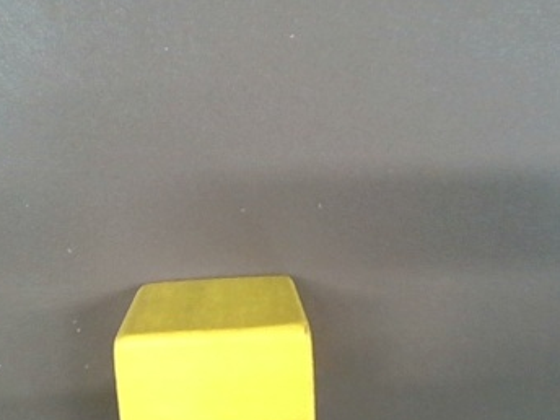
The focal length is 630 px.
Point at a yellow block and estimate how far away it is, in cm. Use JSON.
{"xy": [214, 354], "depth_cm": 15.8}
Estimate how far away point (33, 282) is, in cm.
20.0
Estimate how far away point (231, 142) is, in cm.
19.2
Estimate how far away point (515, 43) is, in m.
0.19
